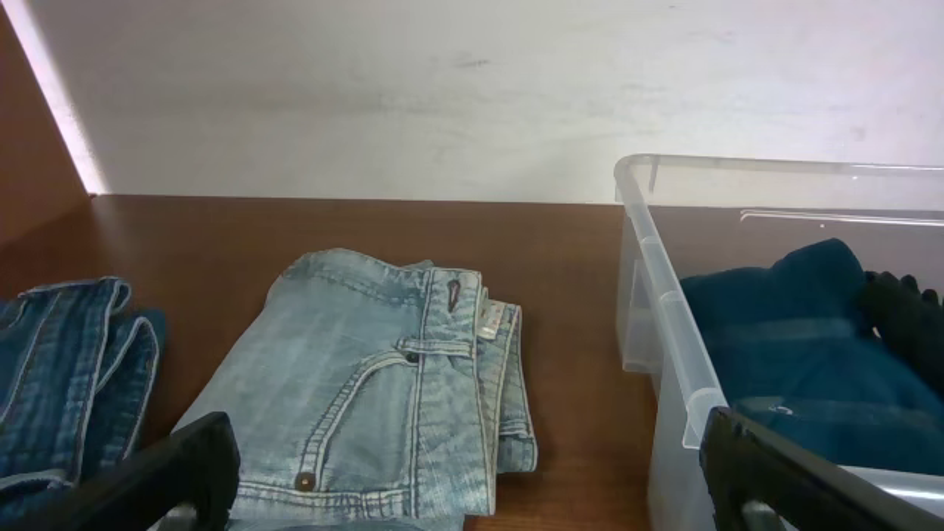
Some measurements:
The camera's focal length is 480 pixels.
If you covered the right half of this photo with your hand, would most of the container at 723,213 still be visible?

no

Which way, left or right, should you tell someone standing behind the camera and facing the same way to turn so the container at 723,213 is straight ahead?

right

